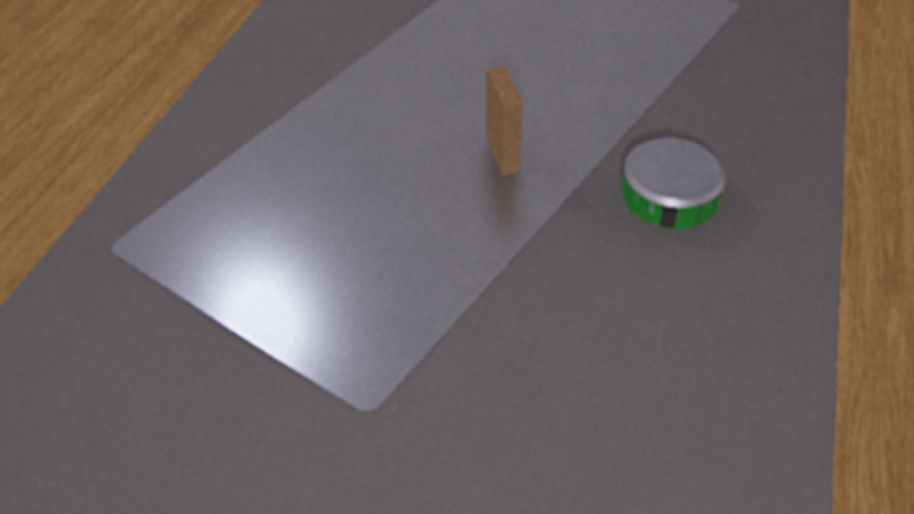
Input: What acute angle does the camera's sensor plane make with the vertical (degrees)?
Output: Around 48°.
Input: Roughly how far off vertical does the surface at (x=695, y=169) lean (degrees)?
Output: Around 90°.
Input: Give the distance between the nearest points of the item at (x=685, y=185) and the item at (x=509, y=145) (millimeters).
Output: Around 90mm.
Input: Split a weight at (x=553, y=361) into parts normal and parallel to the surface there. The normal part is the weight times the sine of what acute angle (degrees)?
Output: Around 90°.
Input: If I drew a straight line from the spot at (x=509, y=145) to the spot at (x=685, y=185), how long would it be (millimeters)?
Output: Around 153mm.
